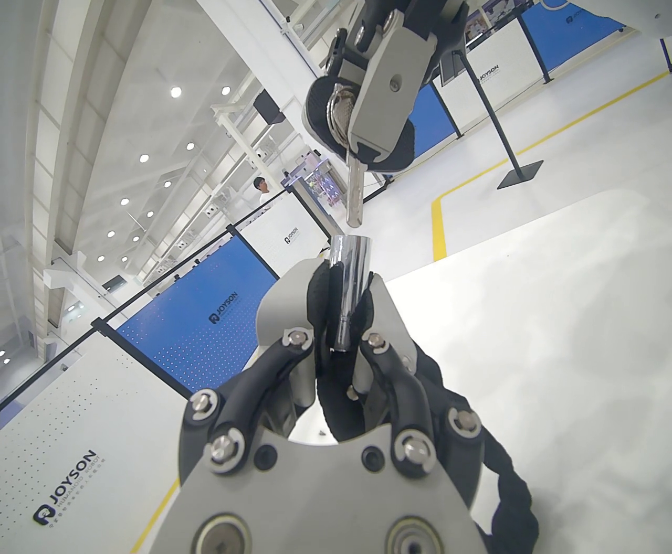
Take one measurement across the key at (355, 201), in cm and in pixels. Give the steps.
Physical span ≈ 3.0 cm
Edges: (355, 227), (356, 158)
Apparent span = √((356 − 355)² + (227 − 158)²) = 69 px
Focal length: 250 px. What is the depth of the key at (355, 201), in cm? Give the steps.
Depth = focal length × physical span / apparent span = 250 × 3.0 / 69 = 10.9 cm
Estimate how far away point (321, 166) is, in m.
4.83
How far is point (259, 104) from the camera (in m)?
4.03
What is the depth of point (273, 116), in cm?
408.6
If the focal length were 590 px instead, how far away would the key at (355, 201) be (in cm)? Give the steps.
Depth = focal length × physical span / apparent span = 590 × 3.0 / 69 = 25.7 cm
